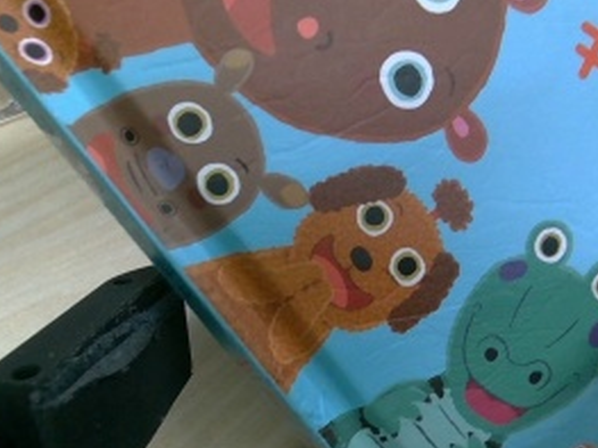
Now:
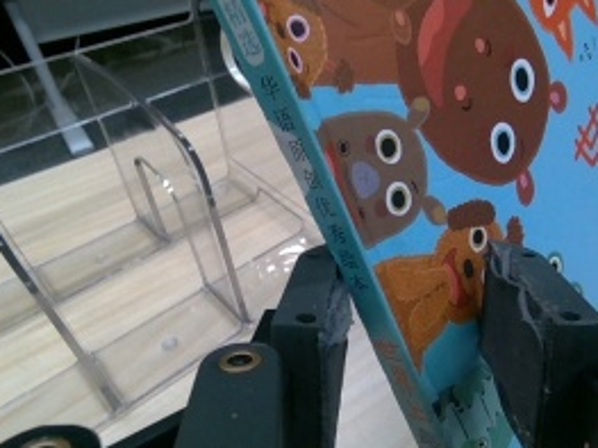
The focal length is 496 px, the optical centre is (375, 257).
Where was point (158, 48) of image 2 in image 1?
out of view
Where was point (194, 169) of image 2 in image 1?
out of view
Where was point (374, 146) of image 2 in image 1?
moved
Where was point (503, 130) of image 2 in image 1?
moved
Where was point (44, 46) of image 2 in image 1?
out of view
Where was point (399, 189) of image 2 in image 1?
moved
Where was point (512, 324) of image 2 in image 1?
on the gripper
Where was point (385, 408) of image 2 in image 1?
hidden
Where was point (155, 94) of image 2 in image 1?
out of view
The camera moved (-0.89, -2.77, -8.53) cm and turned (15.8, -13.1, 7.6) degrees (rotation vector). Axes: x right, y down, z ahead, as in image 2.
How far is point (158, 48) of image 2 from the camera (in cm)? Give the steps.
Match in image 1: out of view, so can't triangulate
Depth ≈ 31.4 cm
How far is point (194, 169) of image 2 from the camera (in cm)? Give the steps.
Match in image 1: out of view, so can't triangulate
Depth ≈ 22.2 cm
